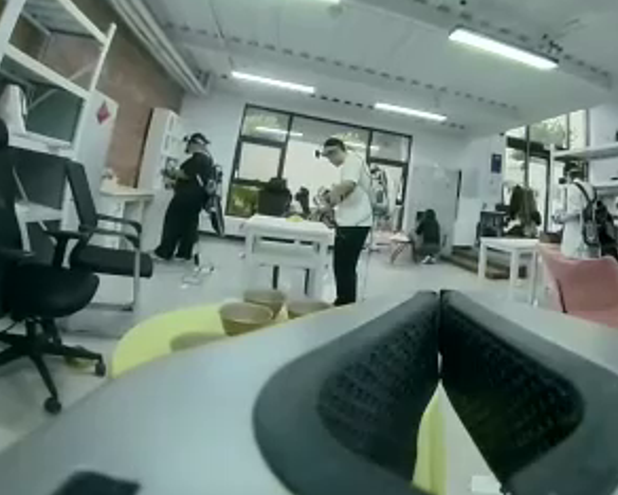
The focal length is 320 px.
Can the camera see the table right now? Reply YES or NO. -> YES
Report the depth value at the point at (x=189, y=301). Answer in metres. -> Roughly 2.97 m.
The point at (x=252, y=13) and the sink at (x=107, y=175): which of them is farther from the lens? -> I can't tell, because I don't see any sink.
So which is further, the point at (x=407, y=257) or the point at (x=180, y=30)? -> My answer is the point at (x=407, y=257).
